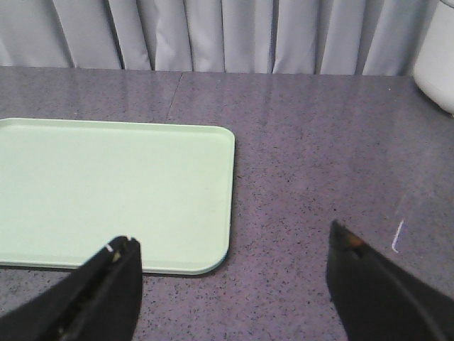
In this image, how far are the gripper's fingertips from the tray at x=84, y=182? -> approximately 370 mm
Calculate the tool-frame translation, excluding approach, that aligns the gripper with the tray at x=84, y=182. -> 182 mm left, 108 mm down
